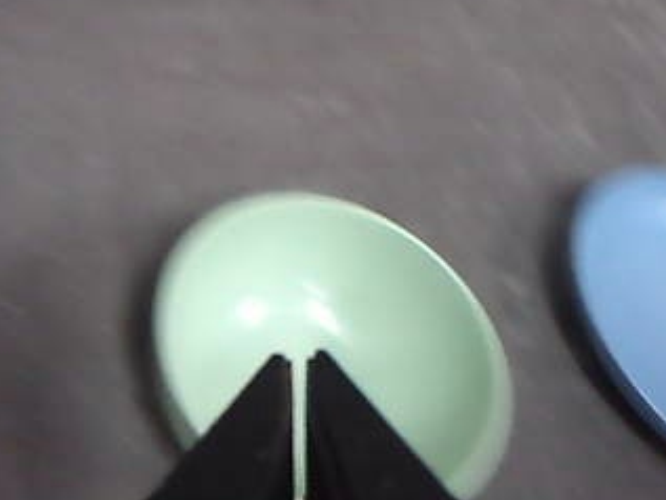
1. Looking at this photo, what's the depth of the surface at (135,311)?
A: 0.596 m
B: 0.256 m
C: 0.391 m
C
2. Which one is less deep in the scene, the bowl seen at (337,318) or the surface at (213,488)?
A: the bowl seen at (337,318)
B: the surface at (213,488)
B
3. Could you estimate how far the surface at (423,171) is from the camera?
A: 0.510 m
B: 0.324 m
A
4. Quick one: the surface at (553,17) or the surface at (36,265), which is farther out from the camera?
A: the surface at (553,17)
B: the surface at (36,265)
A
